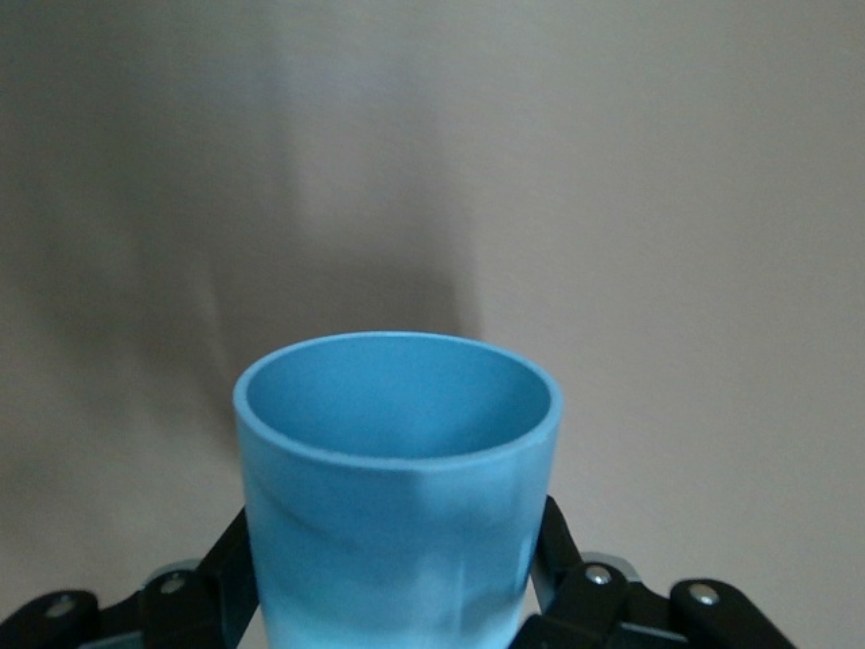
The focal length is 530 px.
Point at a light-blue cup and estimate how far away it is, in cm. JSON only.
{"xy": [398, 446], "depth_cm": 16.8}
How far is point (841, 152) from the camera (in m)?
0.207
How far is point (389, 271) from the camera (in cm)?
18.4
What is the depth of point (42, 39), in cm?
15.5
